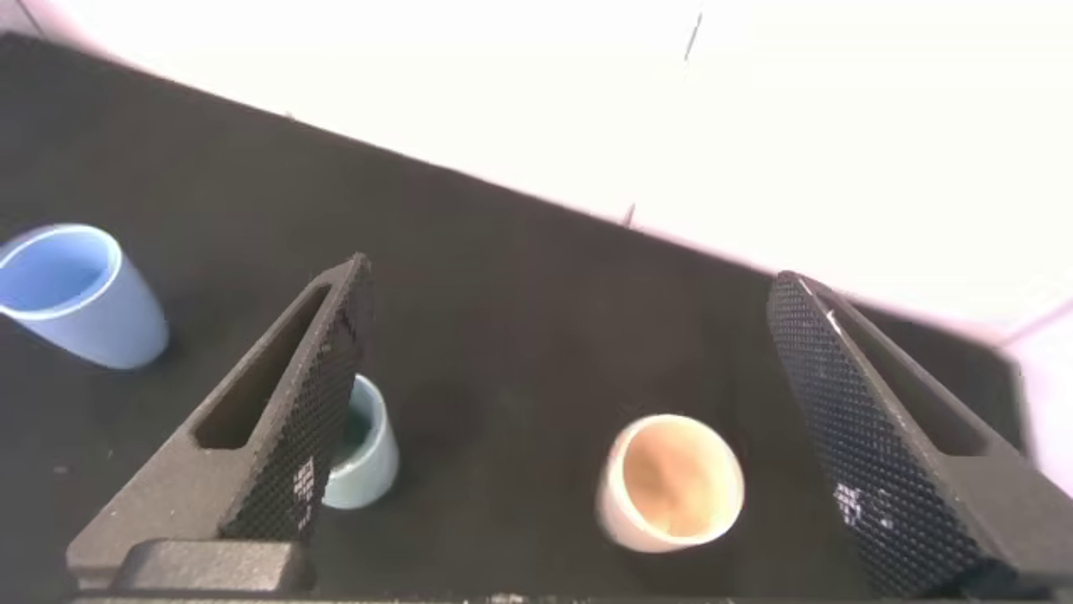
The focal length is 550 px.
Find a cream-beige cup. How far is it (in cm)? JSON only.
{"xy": [673, 484], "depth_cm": 39.9}
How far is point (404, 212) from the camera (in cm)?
54.9
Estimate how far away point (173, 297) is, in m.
0.479
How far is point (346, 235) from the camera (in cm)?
52.9
